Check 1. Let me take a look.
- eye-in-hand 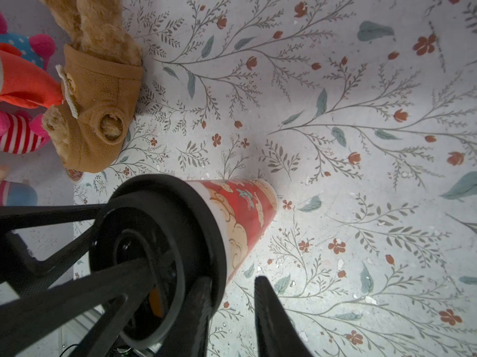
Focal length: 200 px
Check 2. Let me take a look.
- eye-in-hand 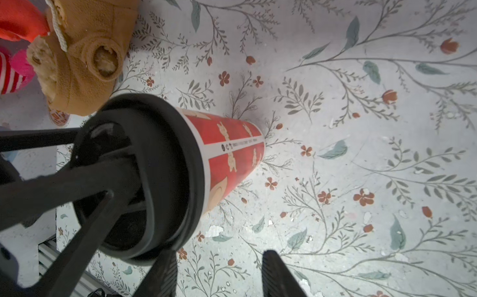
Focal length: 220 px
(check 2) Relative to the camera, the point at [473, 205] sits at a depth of 20.6 centimetres.
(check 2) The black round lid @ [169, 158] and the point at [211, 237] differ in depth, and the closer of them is the black round lid @ [169, 158].
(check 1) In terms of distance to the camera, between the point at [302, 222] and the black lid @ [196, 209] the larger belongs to the point at [302, 222].
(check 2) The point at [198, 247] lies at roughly 32.3 centimetres from the camera.
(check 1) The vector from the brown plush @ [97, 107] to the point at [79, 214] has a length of 20.5 centimetres.
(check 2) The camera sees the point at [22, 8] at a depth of 28.9 centimetres.
